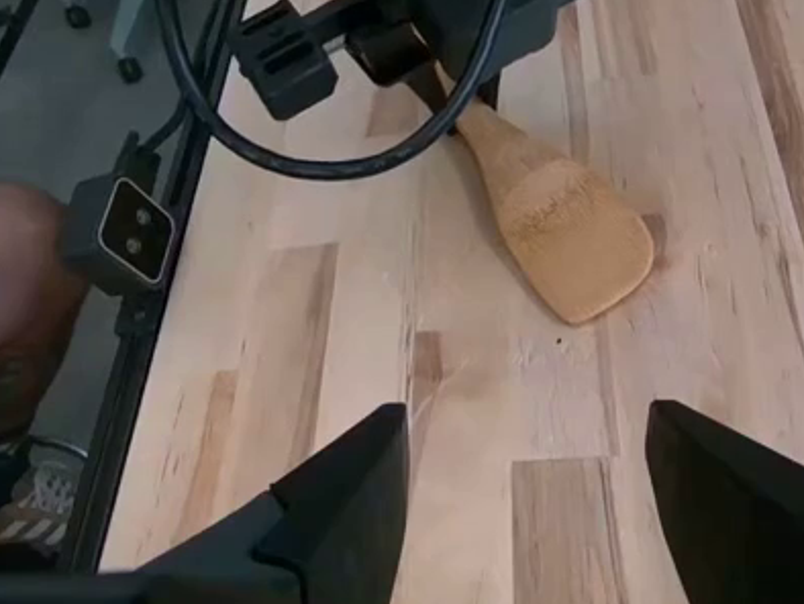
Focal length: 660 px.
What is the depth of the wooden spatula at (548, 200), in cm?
33.6
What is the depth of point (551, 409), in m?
0.276
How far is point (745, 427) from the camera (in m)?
0.257
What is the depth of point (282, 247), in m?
0.347
